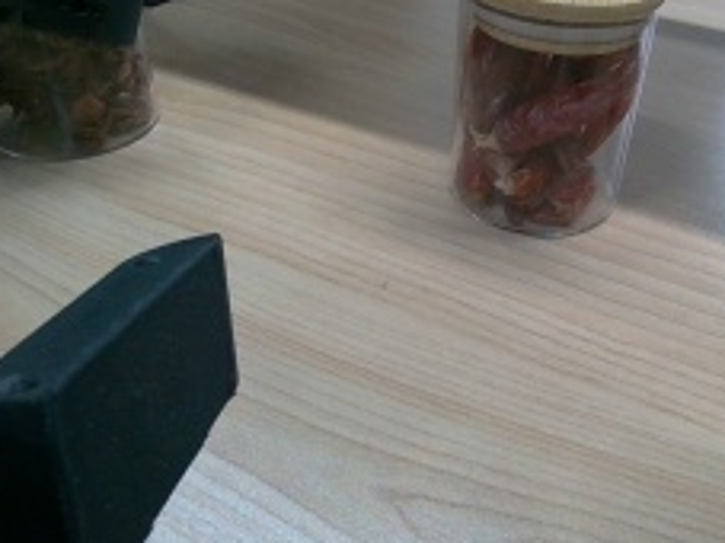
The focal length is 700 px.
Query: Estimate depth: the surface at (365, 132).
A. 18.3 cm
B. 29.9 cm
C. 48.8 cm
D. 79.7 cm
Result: B. 29.9 cm
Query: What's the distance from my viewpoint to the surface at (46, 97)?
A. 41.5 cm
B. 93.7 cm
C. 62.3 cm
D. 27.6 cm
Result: D. 27.6 cm
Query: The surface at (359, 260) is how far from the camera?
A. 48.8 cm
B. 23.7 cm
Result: B. 23.7 cm
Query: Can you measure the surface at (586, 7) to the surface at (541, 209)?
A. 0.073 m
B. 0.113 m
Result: A. 0.073 m
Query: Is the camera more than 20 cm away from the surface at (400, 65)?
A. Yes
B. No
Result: A. Yes
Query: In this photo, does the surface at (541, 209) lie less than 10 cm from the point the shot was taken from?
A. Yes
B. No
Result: B. No
